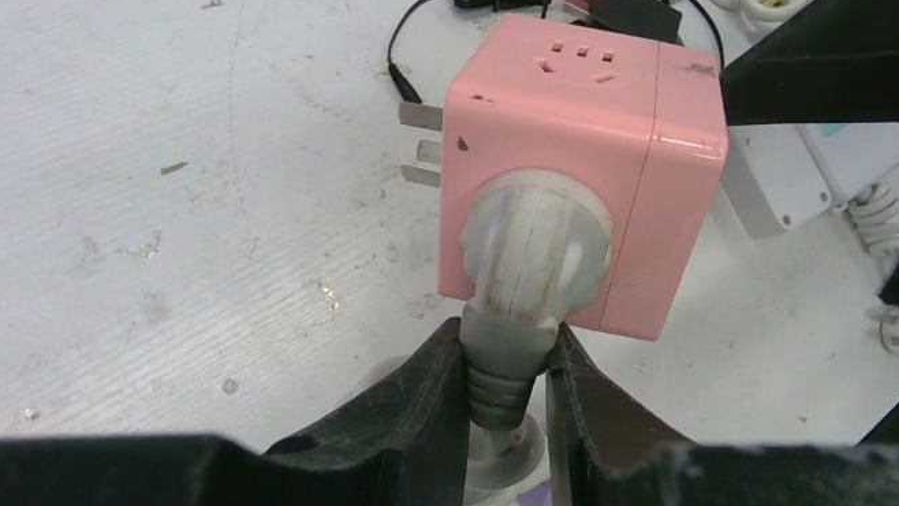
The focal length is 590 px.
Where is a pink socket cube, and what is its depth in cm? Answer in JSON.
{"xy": [586, 104], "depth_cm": 11.9}
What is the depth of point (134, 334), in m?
0.269
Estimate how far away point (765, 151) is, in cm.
37.1
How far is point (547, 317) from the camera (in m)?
0.120
